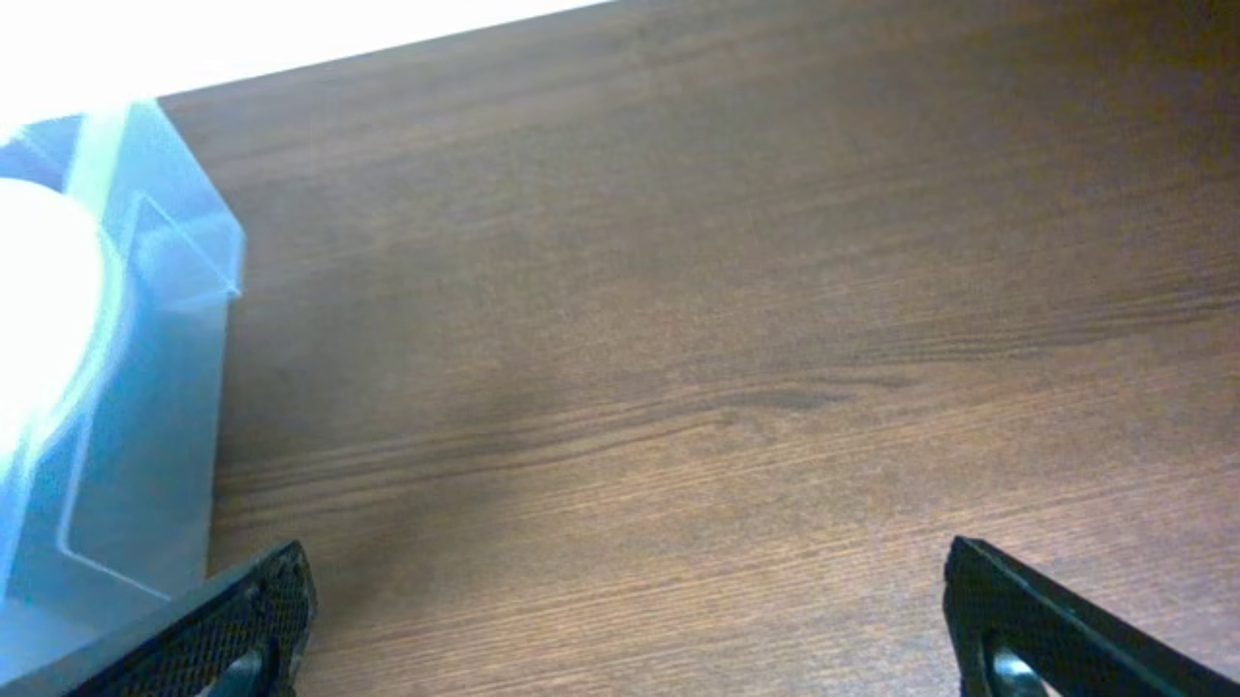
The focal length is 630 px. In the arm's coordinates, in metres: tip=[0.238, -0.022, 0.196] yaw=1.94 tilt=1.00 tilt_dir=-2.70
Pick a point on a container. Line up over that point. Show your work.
Container: at (123, 239)
Going straight down, the gripper lands at: (662, 687)
Offset right in the image ≈ -0.255 m
Offset up in the image ≈ 0.183 m
Image right, in the arm's axes = (cos(yaw), sin(yaw)) = (cos(1.94), sin(1.94)) = (-0.361, 0.933)
Image up, in the arm's axes = (-sin(yaw), cos(yaw)) = (-0.933, -0.361)
Move = offset right * image right + offset up * image up = -0.255 * (-0.361, 0.933) + 0.183 * (-0.933, -0.361) = (-0.079, -0.304) m
Goal = tip + move = (0.238, -0.022) + (-0.079, -0.304) = (0.159, -0.326) m
Distance to move = sqrt((-0.079)^2 + (-0.304)^2) = 0.314 m
Lined up before moving (within 0.02 m)? 0.314 >= 0.02, so no
